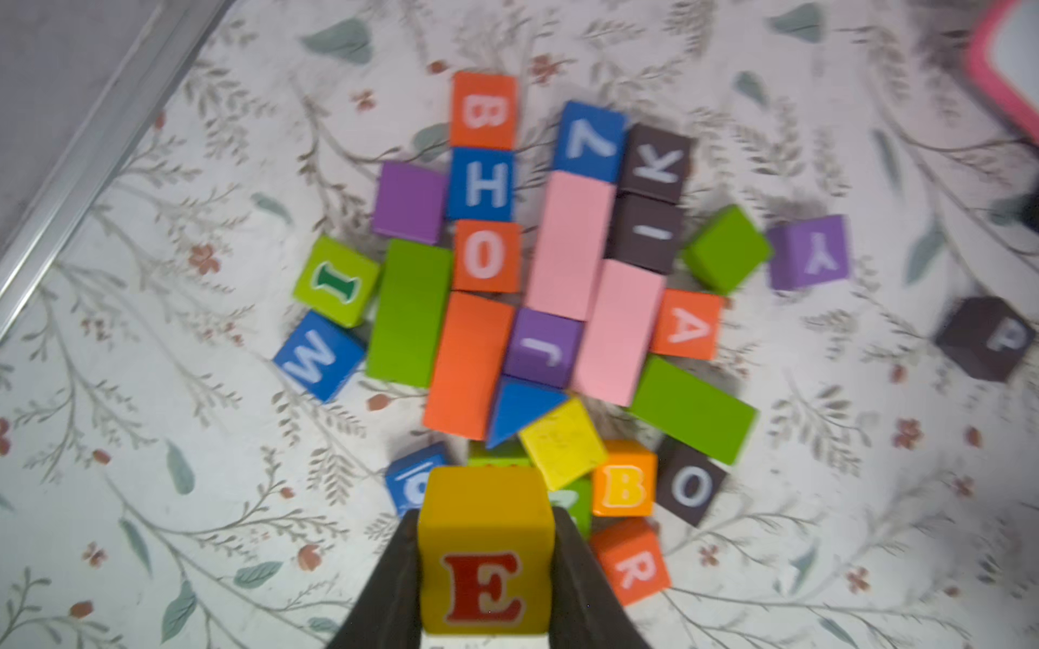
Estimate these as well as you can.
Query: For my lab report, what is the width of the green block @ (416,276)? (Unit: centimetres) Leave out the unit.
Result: 2.8
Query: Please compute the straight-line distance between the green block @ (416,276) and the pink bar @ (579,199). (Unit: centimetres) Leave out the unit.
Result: 8.0
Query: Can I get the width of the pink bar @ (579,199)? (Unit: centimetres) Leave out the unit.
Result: 3.1
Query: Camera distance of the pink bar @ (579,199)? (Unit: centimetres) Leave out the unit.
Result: 16.5
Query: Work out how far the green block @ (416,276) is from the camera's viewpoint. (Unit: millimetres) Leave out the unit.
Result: 160
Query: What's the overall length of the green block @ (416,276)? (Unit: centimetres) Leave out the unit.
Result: 5.8
